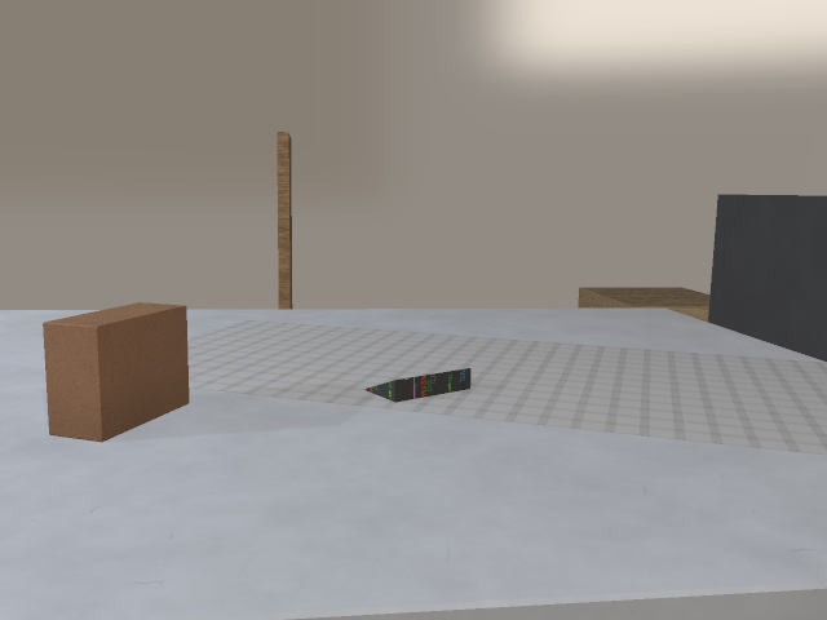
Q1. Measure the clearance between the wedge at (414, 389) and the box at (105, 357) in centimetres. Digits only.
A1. 14.0

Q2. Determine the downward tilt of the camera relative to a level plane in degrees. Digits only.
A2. 9

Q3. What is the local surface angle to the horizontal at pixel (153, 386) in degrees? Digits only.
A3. 90

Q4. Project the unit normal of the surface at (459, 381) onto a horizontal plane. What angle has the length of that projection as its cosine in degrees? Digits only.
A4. 0

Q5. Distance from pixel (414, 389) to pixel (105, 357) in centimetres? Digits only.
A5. 23.4

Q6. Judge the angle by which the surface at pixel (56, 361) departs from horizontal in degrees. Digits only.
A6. 90

